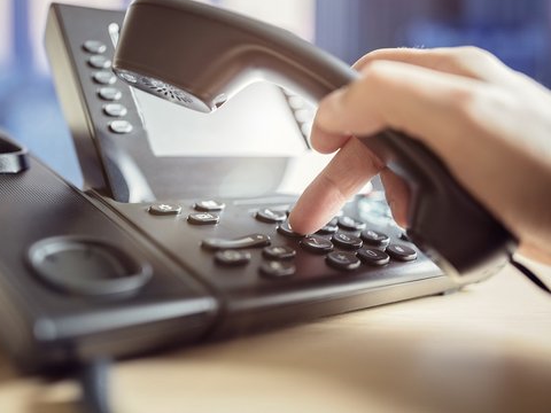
<question>From the camera's point of view, is the telephone display screen at column 224, row 126 or the function button at column 238, row 242 farther away?</question>
<answer>telephone display screen</answer>
<question>depth from camera for the telephone handset at column 292, row 62
In mm, please. Just the number.</question>
<answer>416</answer>
<question>Does point column 93, row 311 lie farther from the camera than point column 327, row 191? Yes or no?</question>
<answer>no</answer>
